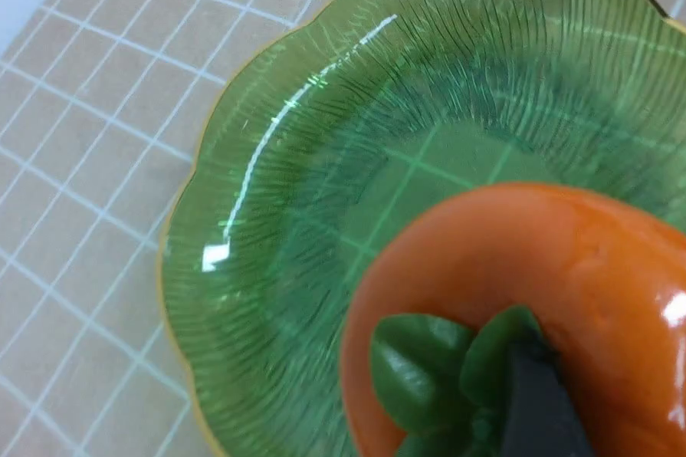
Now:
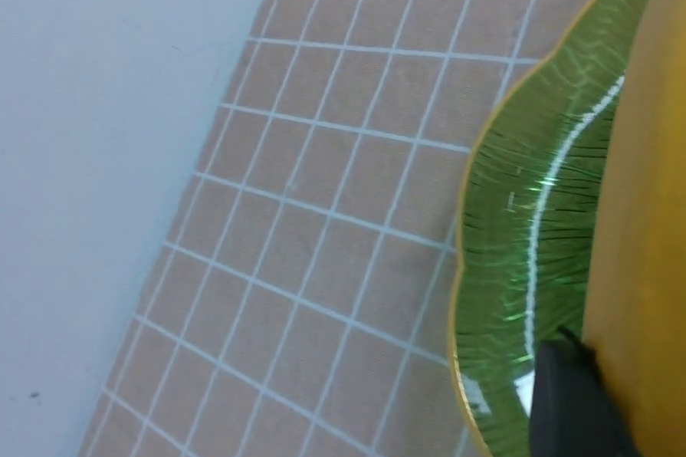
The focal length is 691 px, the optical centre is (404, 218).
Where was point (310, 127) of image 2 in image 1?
[113, 42]
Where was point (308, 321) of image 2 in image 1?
[66, 208]
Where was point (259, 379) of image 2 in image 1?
[9, 251]
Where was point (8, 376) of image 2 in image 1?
out of view
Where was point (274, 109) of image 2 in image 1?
[87, 20]
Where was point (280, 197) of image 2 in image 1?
[71, 98]
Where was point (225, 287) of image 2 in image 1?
[0, 168]
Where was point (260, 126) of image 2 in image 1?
[71, 32]
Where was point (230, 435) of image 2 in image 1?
out of view
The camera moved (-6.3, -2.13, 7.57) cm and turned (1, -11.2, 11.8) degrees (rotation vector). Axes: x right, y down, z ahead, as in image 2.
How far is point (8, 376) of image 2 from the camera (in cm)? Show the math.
Same point in image 1: out of view, so can't triangulate
Depth by eye ~ 41.7 cm
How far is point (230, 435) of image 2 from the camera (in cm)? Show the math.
Same point in image 1: out of view, so can't triangulate
Depth by eye ~ 37.8 cm
